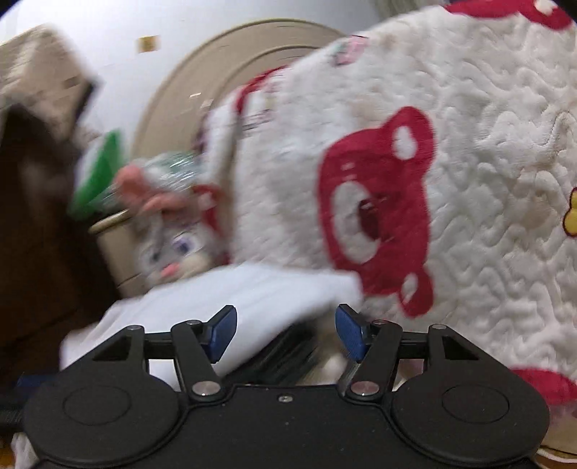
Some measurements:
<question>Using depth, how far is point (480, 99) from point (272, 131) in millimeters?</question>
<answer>330</answer>
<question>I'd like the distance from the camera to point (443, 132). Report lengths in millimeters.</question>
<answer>217</answer>
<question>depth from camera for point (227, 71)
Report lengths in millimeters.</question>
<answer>914</answer>
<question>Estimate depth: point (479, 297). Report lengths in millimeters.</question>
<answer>224</answer>
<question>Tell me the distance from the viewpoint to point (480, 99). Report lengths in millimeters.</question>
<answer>177</answer>
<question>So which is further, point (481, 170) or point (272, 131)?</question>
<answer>point (272, 131)</answer>
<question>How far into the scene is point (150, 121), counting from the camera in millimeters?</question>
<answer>814</answer>
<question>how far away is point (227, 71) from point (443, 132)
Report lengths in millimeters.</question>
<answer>1014</answer>
